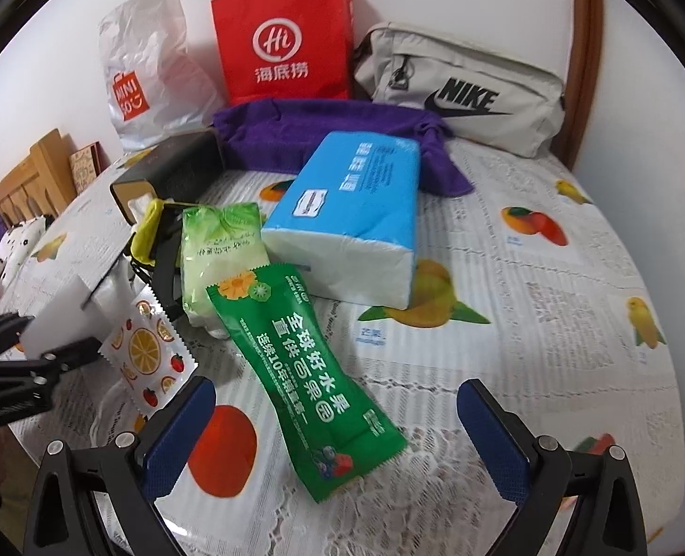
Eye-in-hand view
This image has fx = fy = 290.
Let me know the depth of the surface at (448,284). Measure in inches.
About 7.8 inches
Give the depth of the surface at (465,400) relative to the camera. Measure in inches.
About 3.7 inches
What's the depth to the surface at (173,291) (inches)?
About 6.0 inches
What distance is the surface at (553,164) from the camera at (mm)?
About 386 millimeters
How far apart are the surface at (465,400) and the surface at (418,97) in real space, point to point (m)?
About 0.442 meters
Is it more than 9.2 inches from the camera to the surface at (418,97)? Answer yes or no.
Yes
